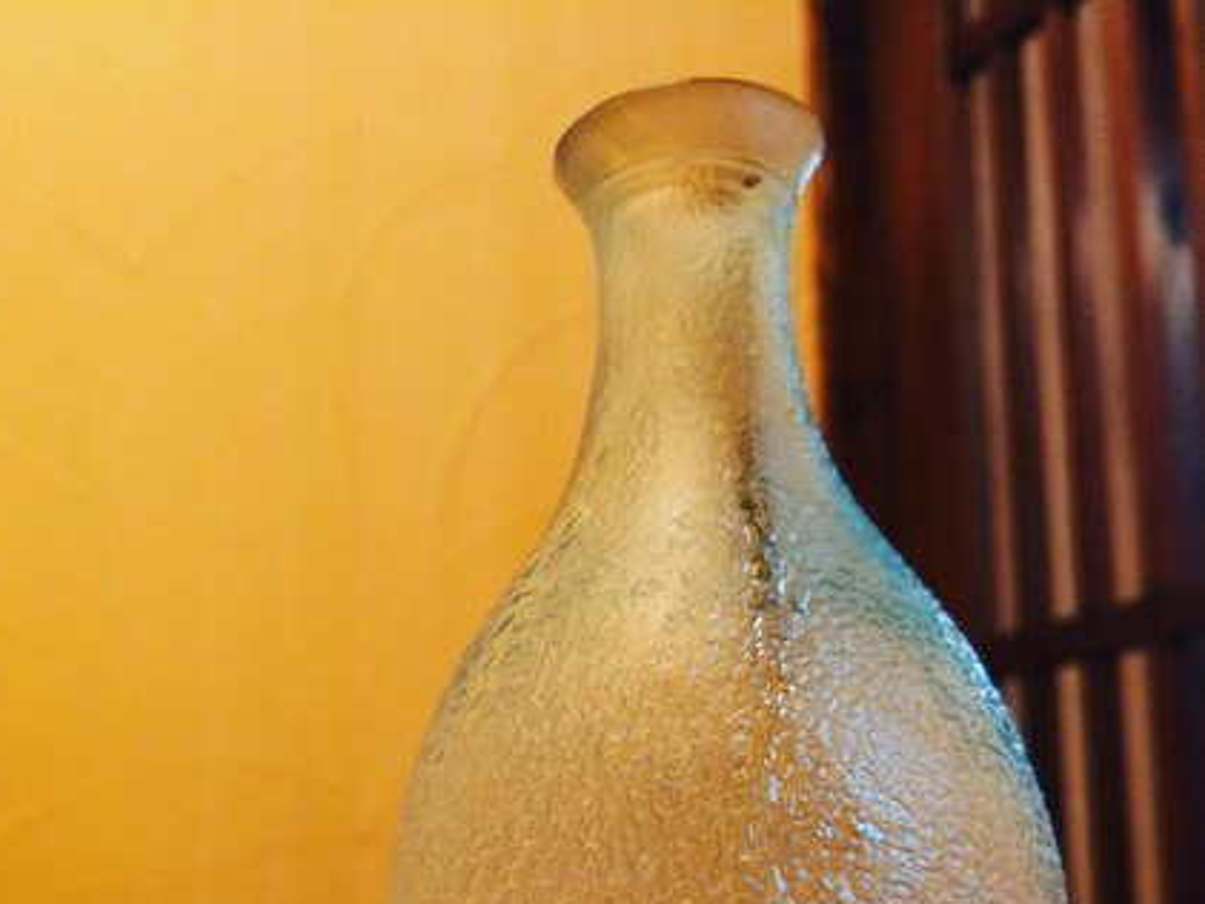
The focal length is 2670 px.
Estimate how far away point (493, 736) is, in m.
0.33
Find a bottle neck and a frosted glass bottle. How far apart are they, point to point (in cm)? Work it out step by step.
Bottle neck: at (694, 339), depth ≈ 33.5 cm
Frosted glass bottle: at (759, 770), depth ≈ 30.9 cm
Difference in the image plane ≈ 5.4 cm
Depth difference = 33.5 - 30.9 = 2.6 cm
Distance = sqrt(difference in the image plane^2 + depth difference^2) = sqrt(5.4^2 + 2.6^2) = 6.0 cm
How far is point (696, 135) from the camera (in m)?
0.33
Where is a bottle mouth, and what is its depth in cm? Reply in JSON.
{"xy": [688, 135], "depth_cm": 32.8}
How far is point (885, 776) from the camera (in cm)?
31.2
